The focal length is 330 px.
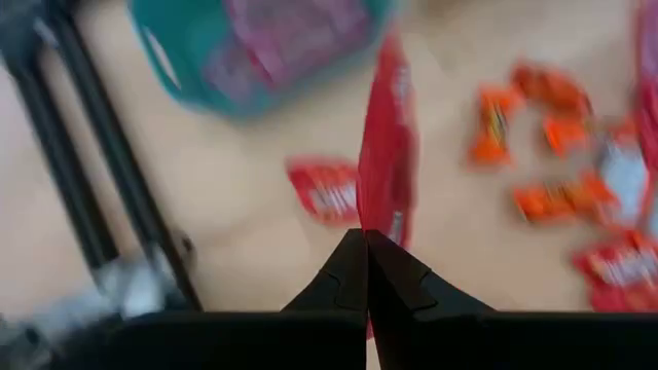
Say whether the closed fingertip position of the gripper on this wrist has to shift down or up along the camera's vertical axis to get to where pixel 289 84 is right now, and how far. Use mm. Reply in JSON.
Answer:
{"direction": "up", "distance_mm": 106}

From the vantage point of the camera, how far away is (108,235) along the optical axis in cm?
32.0

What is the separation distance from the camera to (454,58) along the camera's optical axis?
1.047 feet

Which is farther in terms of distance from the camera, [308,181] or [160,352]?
[308,181]

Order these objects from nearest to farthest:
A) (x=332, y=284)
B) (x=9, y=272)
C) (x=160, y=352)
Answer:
(x=160, y=352) < (x=332, y=284) < (x=9, y=272)

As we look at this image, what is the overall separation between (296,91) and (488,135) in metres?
0.18

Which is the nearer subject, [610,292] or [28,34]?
[610,292]

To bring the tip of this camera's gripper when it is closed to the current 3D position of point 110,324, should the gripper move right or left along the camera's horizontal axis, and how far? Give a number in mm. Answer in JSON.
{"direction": "left", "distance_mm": 33}

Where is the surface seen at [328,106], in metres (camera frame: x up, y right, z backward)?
(0.080, -0.003, -0.326)

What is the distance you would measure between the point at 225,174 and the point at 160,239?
8.6 cm

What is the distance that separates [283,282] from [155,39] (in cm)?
23.9

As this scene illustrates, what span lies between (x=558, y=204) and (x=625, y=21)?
193 millimetres

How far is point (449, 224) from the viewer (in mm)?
303

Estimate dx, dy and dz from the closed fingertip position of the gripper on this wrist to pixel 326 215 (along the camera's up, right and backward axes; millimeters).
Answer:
(-5, -15, -193)

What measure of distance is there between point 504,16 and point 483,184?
16.5 centimetres

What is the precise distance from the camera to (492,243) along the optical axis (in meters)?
0.30

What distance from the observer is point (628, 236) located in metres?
0.28

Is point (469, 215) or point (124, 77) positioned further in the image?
point (124, 77)

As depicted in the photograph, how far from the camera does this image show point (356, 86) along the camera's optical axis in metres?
0.33

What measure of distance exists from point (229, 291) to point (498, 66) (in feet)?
1.09

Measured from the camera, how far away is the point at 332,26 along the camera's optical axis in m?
0.31

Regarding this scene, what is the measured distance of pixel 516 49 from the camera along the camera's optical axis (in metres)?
0.32

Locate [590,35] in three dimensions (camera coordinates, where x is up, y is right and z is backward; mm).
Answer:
(144, 243, -310)

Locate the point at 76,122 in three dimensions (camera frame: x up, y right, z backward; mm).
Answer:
(70, -270, -348)

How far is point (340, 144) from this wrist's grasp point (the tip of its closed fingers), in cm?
22.0

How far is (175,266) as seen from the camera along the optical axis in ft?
1.02

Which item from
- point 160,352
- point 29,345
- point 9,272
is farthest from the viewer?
point 9,272
